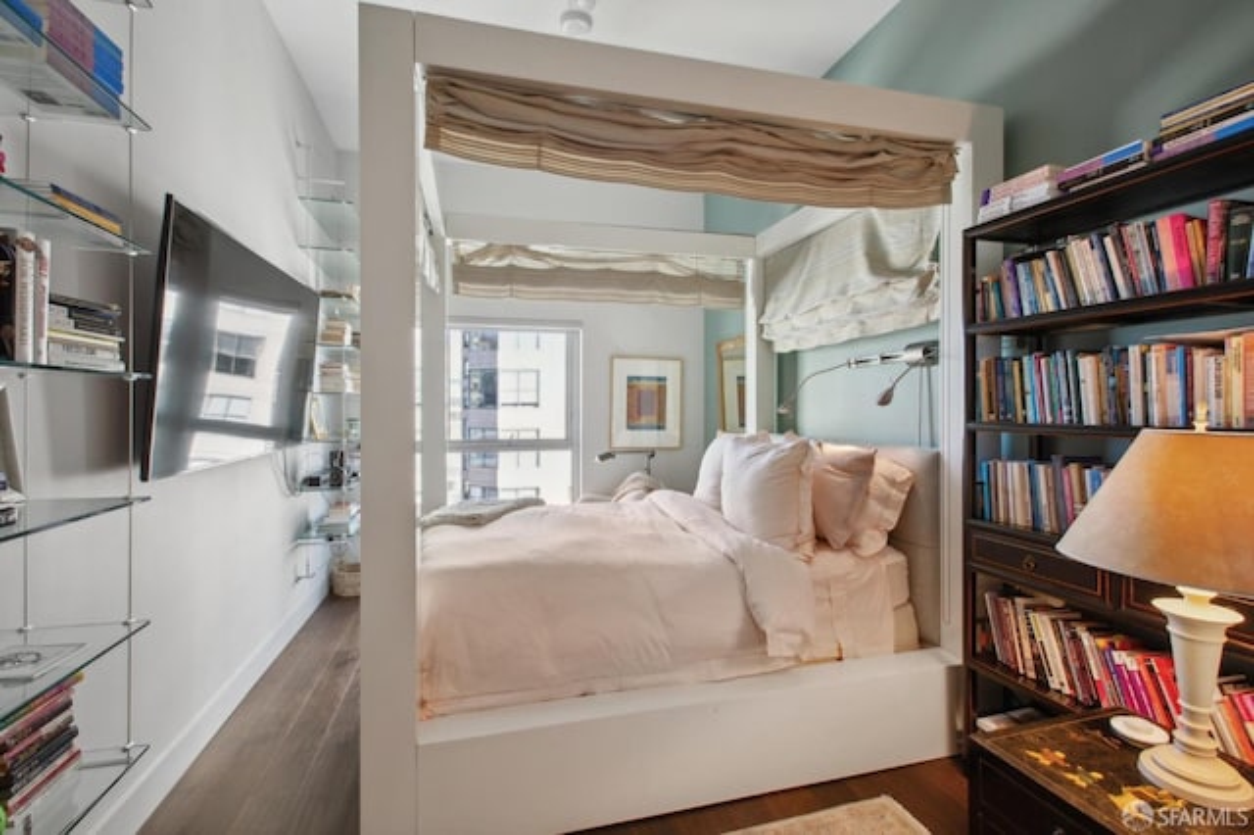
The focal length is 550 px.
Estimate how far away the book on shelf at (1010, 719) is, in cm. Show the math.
Edge pixels: (976, 727), (1042, 713)
Physical size ≈ 23.0 cm
Size in pixels = √((1042 - 976)² + (727 - 713)²) = 67 px
Depth = focal length × physical size / size in pixels = 550 × 23.0 / 67 = 188.8 cm
